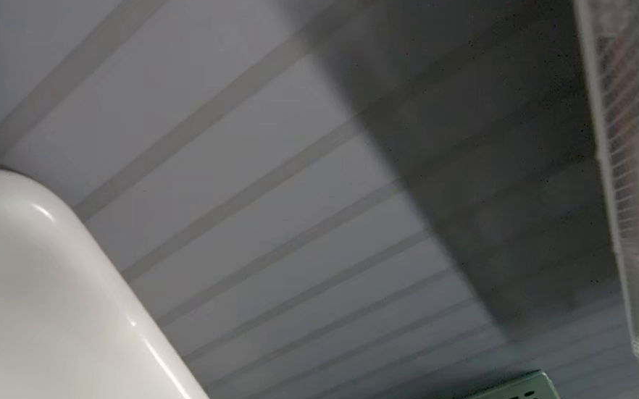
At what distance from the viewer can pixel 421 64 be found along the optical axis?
0.240m

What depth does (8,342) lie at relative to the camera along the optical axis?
0.227 metres

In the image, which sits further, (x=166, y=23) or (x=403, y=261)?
(x=403, y=261)

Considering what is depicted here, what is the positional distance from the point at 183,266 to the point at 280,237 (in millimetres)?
64

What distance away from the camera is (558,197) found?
34.8cm

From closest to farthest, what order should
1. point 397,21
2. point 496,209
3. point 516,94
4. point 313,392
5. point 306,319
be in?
1. point 397,21
2. point 516,94
3. point 496,209
4. point 306,319
5. point 313,392

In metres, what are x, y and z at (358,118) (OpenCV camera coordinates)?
(0.016, -0.037, 0.252)

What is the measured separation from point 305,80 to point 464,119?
9.3cm

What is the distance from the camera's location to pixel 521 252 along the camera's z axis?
0.388 metres

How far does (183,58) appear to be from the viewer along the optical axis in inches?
7.84

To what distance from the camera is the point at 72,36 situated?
0.177m

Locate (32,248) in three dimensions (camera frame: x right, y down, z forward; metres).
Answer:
(-0.137, 0.022, 0.210)

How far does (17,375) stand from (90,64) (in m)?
0.164

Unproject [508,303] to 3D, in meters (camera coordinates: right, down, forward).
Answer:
(0.150, 0.082, 0.445)

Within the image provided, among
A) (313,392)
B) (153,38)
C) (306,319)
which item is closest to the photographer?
(153,38)

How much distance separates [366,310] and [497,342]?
0.167m

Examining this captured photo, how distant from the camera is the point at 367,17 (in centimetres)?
21.4

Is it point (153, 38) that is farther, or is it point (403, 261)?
point (403, 261)

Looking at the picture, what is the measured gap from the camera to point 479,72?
25.3 centimetres

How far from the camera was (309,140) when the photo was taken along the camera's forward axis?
0.253 meters

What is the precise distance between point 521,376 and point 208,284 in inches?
15.98

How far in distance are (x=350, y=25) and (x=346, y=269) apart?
17.4cm

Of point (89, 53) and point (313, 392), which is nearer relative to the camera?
point (89, 53)
